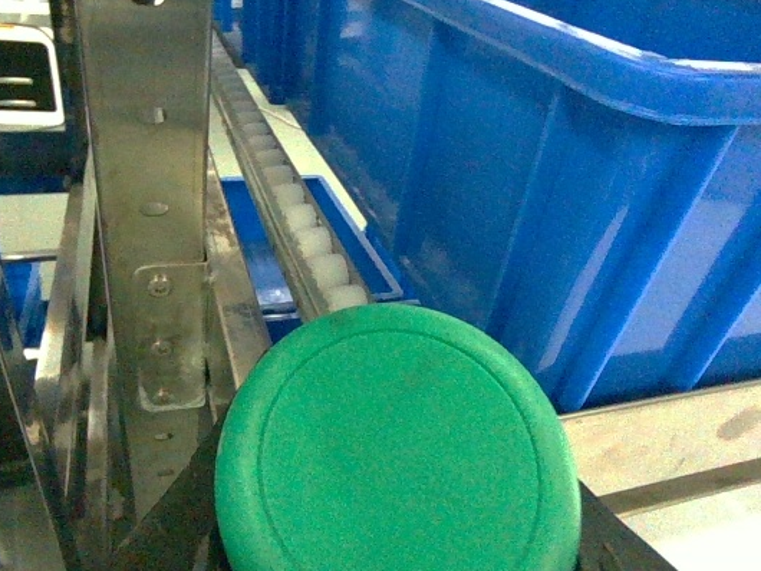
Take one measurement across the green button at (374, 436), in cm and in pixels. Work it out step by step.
Actual span ~ 4.0 cm
Endpoints: (221, 436), (566, 436)
Apparent span = 566 - 221 = 345 px
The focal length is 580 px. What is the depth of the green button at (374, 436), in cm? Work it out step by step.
Depth = focal length * actual span / apparent span = 580 * 4.0 / 345 = 6.7 cm
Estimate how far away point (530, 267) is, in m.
0.250
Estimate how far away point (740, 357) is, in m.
0.279
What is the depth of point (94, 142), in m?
0.238
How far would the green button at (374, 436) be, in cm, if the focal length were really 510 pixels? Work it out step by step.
Depth = focal length * actual span / apparent span = 510 * 4.0 / 345 = 5.9 cm
